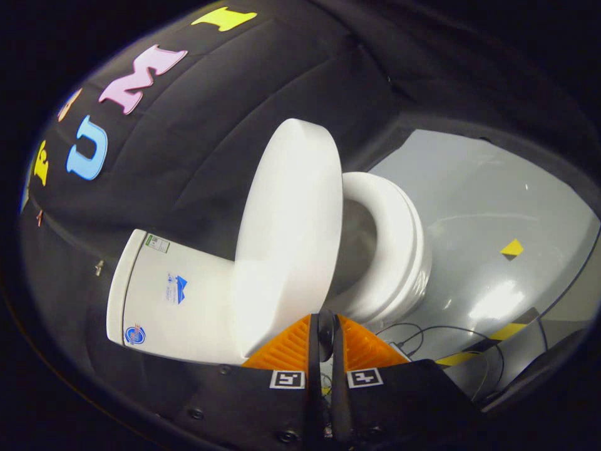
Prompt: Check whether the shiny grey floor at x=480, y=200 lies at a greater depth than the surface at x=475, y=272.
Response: Yes

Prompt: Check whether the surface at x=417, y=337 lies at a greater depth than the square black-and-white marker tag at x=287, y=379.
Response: Yes

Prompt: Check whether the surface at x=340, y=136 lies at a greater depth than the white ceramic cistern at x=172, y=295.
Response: Yes

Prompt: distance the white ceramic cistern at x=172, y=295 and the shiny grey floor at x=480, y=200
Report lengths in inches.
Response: Roughly 35.5 in in a straight line.

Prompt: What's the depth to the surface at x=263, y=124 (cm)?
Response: Its depth is about 67.2 cm.

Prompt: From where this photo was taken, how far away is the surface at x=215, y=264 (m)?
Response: About 0.535 m from the camera.

